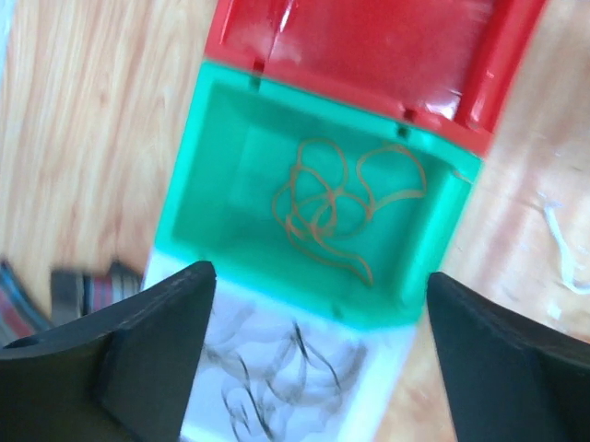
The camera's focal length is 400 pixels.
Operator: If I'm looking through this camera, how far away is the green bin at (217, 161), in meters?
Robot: Around 0.278 meters.
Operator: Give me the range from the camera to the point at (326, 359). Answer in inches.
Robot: 12.5 inches.
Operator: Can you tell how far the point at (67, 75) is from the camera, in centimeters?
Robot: Roughly 34.4 centimeters.
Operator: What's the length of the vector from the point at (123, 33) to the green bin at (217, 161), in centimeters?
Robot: That's roughly 14.7 centimeters.
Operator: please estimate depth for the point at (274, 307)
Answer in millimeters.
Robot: Its depth is about 245 millimeters.
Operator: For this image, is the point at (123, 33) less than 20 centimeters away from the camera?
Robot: Nope.
